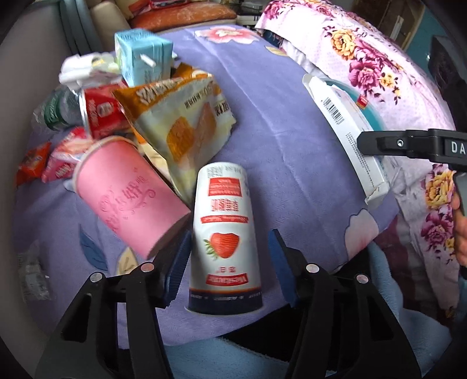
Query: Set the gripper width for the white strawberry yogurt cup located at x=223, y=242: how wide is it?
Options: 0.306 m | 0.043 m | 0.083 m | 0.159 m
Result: 0.043 m
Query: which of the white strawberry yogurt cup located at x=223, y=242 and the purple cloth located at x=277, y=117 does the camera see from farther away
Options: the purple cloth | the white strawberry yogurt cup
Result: the purple cloth
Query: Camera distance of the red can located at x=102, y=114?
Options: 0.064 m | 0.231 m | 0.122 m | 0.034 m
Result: 0.122 m
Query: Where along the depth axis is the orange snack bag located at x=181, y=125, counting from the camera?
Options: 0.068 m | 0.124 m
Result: 0.124 m
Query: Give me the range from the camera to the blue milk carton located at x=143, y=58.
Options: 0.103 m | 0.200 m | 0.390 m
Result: 0.103 m
